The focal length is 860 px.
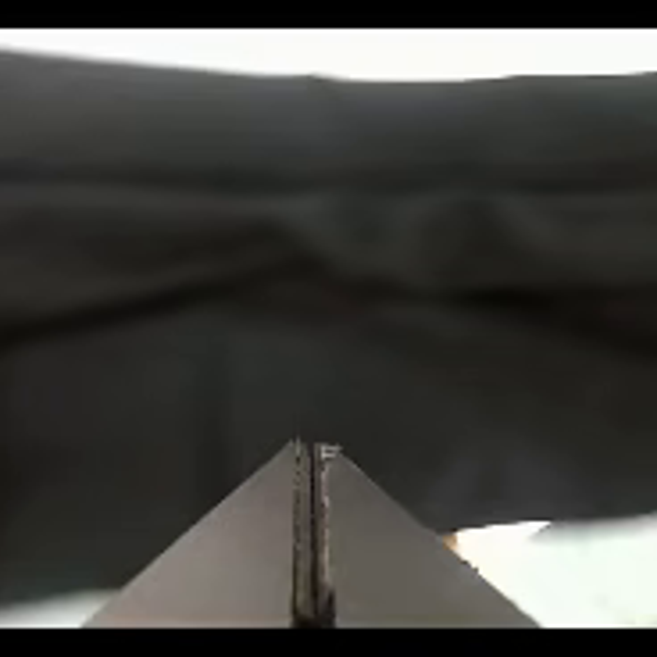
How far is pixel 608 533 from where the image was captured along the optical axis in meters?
0.42

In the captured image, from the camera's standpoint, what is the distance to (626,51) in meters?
0.41

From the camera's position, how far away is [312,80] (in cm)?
33.5

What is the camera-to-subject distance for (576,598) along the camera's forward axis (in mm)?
411

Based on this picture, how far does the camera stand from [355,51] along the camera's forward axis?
345 millimetres

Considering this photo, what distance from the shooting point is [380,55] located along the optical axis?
35.1 cm

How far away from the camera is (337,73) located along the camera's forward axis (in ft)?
1.12

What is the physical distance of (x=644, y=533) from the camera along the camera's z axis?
1.432 ft

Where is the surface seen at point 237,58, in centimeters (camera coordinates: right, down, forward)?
(-3.4, -10.0, 31.9)

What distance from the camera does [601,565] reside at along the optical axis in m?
0.42

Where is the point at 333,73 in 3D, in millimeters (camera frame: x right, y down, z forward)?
(2, -101, 340)

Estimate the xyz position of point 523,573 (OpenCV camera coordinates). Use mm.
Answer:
(89, 112, 392)

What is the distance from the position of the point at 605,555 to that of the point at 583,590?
0.02m
